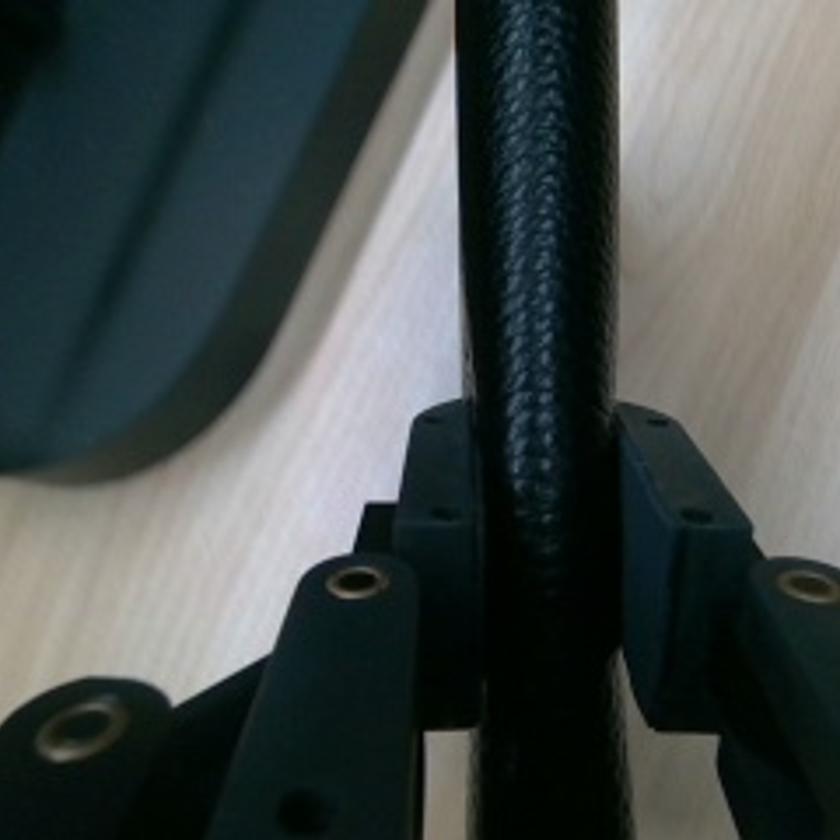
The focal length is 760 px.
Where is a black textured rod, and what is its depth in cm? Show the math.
Location: (533, 43)
Edge pixels: (479, 420), (612, 417)
Size in pixels = √((612 - 479)² + (420 - 417)²) = 133 px
True size ≈ 1.7 cm
Distance from the camera = focal length × true size / size in pixels = 760 × 1.7 / 133 = 9.7 cm
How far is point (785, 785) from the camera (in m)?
0.06
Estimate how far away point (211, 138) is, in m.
0.25
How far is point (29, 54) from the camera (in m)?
0.28
